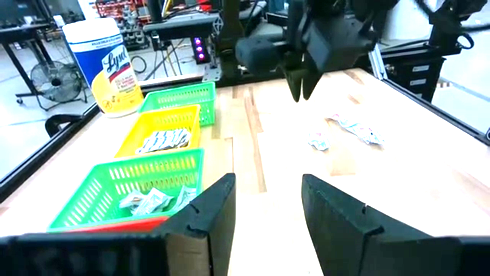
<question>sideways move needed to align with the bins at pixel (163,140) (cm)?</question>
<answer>15.5 left</answer>
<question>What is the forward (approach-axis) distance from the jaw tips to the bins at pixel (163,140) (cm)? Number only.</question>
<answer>30.2</answer>
